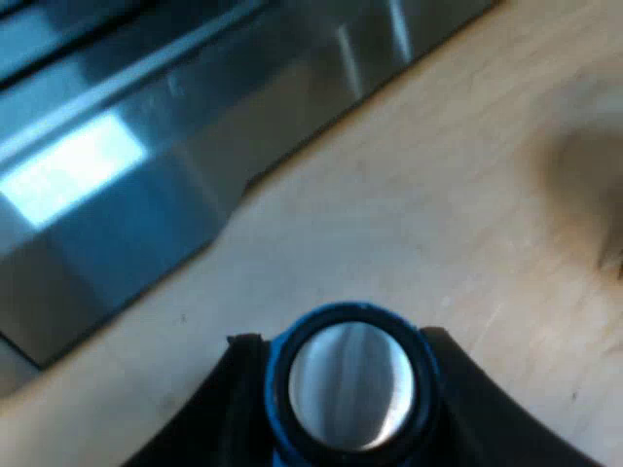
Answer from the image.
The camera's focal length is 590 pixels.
How far does the camera sit from the wooden table @ 437,194? Roughly is fine.
Answer: 7in
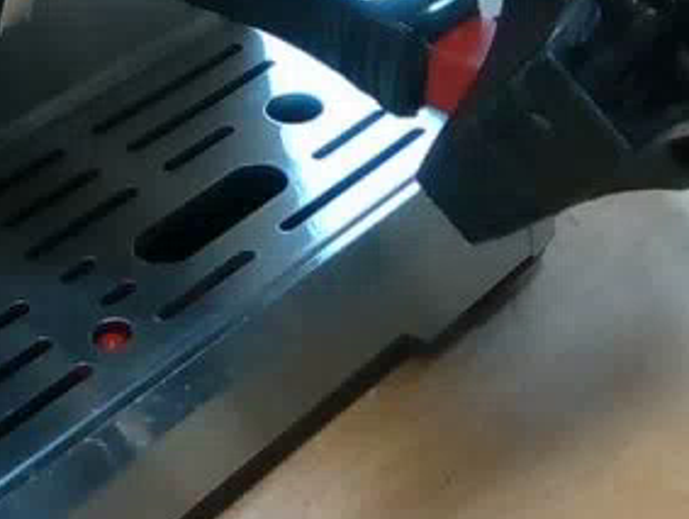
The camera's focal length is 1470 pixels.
How far does the camera sit from the point at 96,147? Roughly is fine.
Answer: 18in
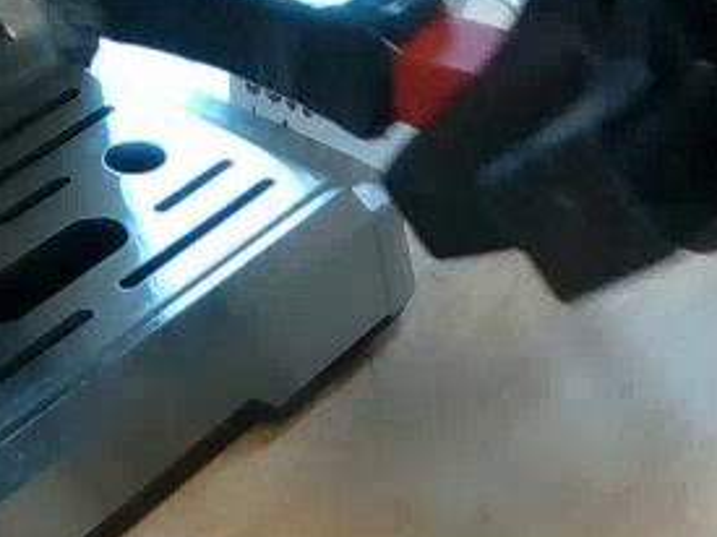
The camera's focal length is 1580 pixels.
How far does the camera sit from the table @ 514,525? Roughly is fine.
Answer: 17in
